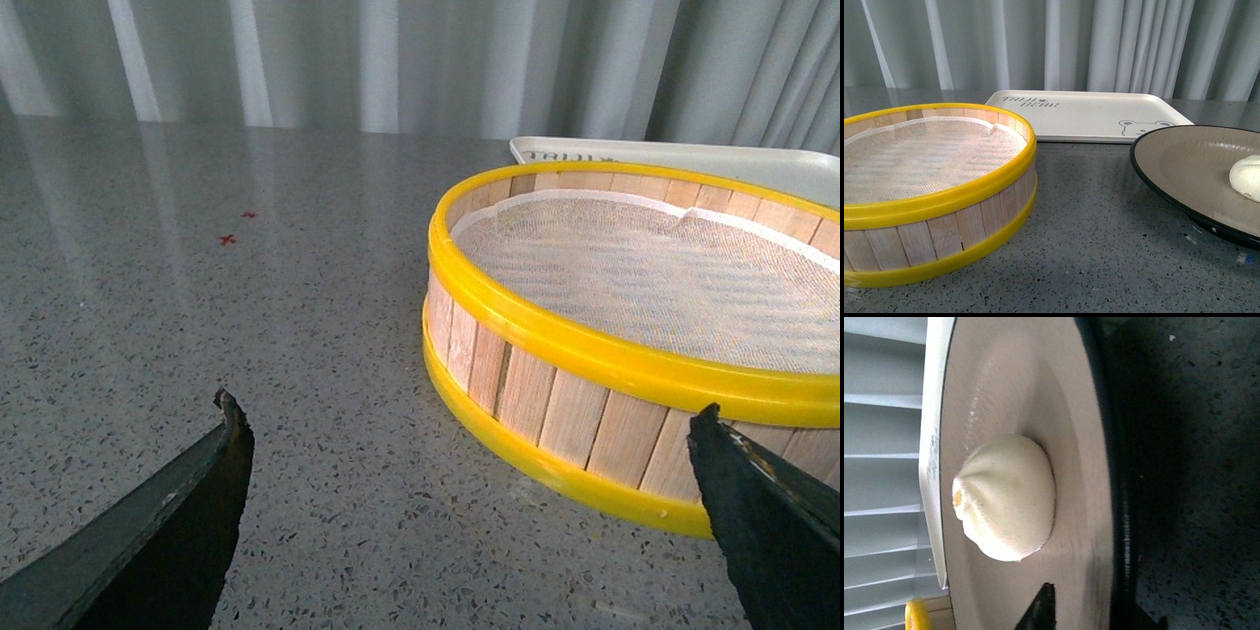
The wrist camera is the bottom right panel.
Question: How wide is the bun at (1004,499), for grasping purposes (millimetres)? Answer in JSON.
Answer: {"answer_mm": 43}

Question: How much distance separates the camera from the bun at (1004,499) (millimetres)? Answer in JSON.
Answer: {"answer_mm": 137}

